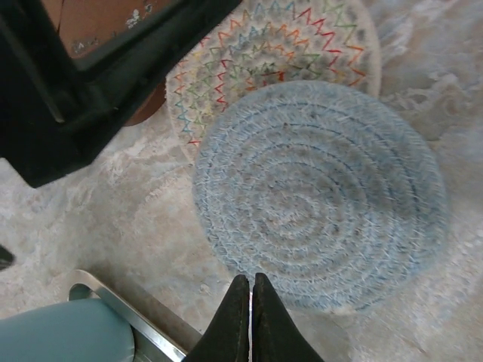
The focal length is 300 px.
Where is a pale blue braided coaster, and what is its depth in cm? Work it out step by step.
Location: (319, 188)
Edges: (212, 126), (427, 264)
Apparent size = sqrt((427 - 212)^2 + (264 - 126)^2) = 255 px
True size ≈ 11.0 cm
Depth = focal length * true size / apparent size = 300 * 11.0 / 255 = 12.9 cm
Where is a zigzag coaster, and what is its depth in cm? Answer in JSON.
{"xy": [272, 41], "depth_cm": 13.1}
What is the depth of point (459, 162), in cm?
10.5
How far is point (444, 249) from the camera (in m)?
0.112
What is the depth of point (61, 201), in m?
0.249
